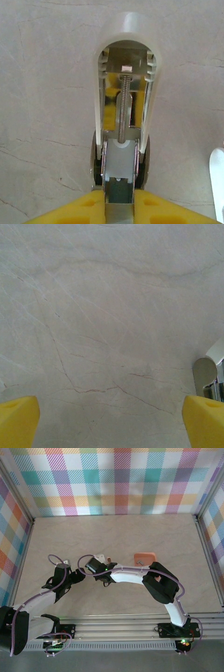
Query: Please report the distance between the lens and the stapler @ (125,67). I need it in centimetres. Round it. Tell me briefly.
Result: From the lens, the stapler @ (125,67) is about 7 cm away.
Query: which way in the cam pic up or down so the jaws face the stapler @ (125,67)
Use a full sentence.
Result: In my own camera frame, to point at the stapler @ (125,67) I have to go up.
